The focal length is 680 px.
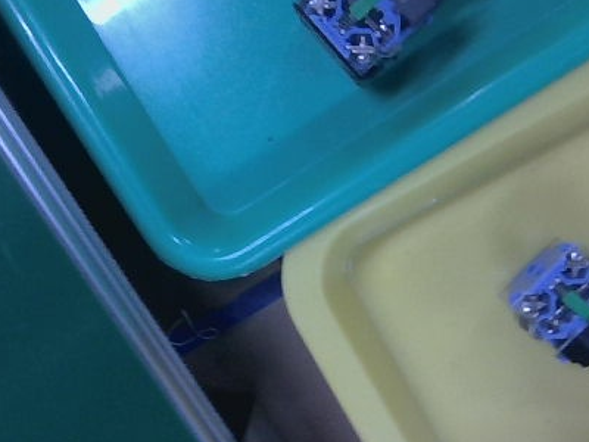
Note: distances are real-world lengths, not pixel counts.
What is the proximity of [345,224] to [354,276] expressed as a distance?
3.3 cm

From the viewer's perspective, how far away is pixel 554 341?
24.1 centimetres

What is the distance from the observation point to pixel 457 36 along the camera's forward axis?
0.836ft

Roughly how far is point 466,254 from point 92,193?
0.148 m

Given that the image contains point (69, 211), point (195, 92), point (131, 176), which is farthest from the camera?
point (195, 92)

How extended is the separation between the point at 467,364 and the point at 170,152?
143mm

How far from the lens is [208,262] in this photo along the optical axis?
0.240 meters

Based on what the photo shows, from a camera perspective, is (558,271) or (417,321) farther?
(417,321)

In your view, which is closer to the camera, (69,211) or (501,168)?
(69,211)

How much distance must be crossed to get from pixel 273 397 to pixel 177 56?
0.139 m

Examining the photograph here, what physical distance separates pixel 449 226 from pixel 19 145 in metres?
0.156

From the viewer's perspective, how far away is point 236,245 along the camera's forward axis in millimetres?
243

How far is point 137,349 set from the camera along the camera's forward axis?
20.7cm

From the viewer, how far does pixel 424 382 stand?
0.889 feet

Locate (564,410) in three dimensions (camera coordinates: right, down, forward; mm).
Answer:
(108, 76, 269)

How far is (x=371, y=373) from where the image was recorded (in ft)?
0.812

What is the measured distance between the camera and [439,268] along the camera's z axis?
0.267 meters

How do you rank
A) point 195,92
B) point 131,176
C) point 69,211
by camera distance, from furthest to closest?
point 195,92 > point 131,176 > point 69,211

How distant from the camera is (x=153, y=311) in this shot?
0.906 ft

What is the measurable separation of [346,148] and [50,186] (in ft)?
0.342

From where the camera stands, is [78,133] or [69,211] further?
[78,133]

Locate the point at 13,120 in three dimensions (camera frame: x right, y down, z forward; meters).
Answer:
(-0.090, -0.032, 0.222)

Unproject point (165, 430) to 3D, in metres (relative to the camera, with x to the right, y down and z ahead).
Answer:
(-0.040, 0.065, 0.208)
